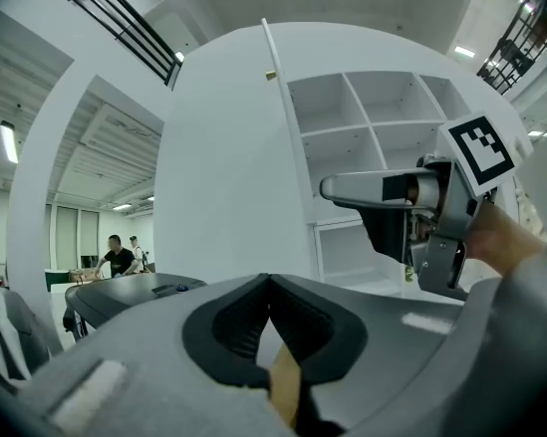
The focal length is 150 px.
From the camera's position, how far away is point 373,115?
0.64 metres

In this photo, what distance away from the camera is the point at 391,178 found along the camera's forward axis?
105 millimetres

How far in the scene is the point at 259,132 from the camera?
31.10 inches

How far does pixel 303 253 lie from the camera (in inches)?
27.81

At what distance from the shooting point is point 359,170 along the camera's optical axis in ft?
2.10

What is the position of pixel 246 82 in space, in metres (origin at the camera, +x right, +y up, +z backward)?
(-0.189, 1.002, -0.837)

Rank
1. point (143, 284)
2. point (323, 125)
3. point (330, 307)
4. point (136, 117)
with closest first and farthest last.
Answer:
point (330, 307)
point (143, 284)
point (323, 125)
point (136, 117)

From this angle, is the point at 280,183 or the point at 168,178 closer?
the point at 280,183

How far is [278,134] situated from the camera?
75.9 centimetres

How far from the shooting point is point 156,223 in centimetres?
98.4

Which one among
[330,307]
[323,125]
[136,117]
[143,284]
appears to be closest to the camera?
[330,307]

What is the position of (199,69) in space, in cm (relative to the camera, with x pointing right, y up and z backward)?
(-75.3, 153.5, -100.7)

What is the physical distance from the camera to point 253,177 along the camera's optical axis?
31.02 inches

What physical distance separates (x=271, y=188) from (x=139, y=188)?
342.0 centimetres

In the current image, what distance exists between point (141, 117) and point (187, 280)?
4.748 feet

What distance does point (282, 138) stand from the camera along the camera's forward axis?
75.3 cm

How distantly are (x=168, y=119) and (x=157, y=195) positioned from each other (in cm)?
74.4

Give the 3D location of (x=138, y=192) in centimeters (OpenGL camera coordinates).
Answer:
(-302.3, 51.7, -263.2)

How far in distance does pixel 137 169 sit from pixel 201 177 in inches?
90.64

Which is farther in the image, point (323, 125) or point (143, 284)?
point (323, 125)

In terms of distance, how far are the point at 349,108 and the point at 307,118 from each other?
24.4 cm

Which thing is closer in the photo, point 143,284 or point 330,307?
point 330,307

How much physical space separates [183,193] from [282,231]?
71.7 cm
